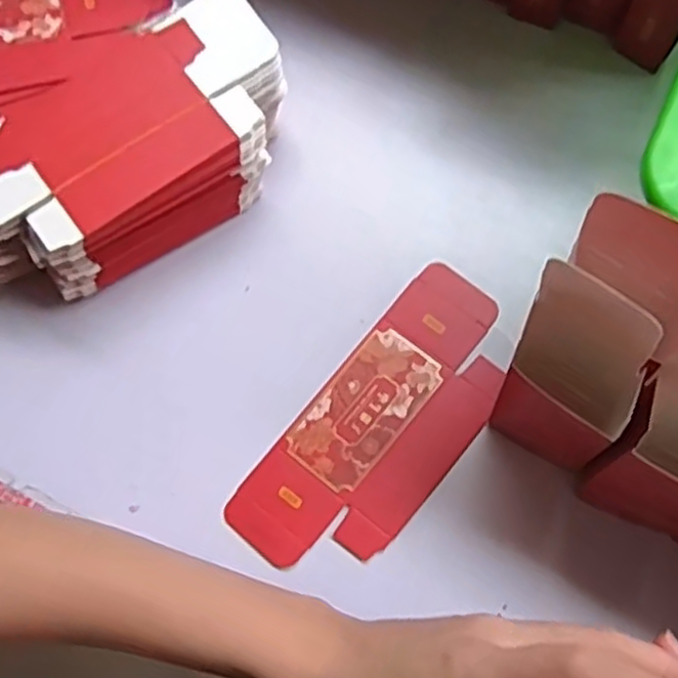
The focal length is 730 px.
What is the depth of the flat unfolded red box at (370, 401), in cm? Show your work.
Opposite edges: (492, 299), (272, 566)
True span ≈ 18.0 cm
Apparent span = √((492 − 272)² + (566 − 299)²) = 346 px
Depth = focal length × true span ÷ apparent span = 730 × 18.0 ÷ 346 = 38.0 cm
